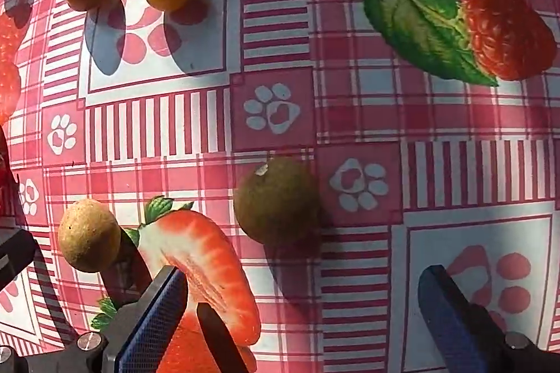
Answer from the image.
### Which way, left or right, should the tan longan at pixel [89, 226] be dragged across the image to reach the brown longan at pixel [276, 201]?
Right

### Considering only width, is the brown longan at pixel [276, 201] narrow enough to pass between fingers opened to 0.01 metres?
No

